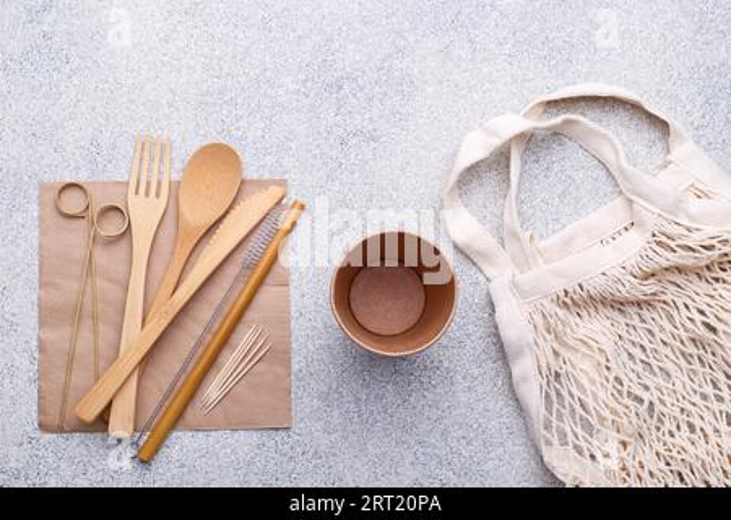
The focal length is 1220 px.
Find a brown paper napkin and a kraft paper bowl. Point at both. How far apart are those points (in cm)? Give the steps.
Brown paper napkin: at (173, 343), depth: about 80.1 cm
Kraft paper bowl: at (393, 294), depth: about 79.1 cm
Difference across the image: about 14.9 cm
Depth difference = 80.1 - 79.1 = 1.0 cm
Total distance = sqrt(difference across the image^2 + depth difference^2) = sqrt(14.9^2 + 1.0^2) = 14.9 cm
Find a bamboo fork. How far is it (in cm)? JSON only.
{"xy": [142, 244], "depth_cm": 79.9}
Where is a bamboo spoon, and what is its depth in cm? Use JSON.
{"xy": [194, 225], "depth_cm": 79.9}
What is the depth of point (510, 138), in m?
0.817
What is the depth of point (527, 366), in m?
0.798
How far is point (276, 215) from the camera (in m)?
0.810
